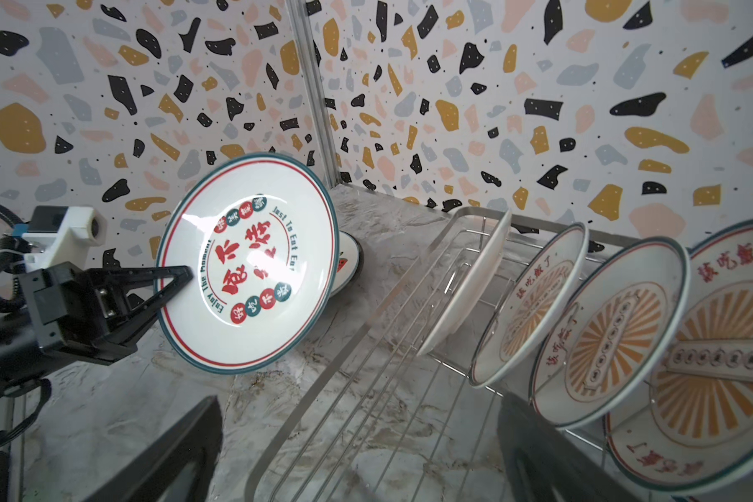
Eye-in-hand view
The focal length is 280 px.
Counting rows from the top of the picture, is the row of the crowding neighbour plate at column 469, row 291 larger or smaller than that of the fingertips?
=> Smaller
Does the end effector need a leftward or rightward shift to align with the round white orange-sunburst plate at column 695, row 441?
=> Right
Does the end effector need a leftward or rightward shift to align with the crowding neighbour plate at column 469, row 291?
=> Right
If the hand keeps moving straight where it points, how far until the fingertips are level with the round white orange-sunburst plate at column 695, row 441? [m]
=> 0.052 meters
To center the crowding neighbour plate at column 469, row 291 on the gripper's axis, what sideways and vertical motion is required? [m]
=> Right 0.095 meters / down 0.051 meters
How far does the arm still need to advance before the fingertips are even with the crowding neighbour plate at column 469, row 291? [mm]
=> 137 millimeters
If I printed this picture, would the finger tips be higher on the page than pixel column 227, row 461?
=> Yes
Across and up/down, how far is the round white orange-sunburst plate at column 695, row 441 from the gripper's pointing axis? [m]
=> Right 0.231 meters / down 0.110 meters
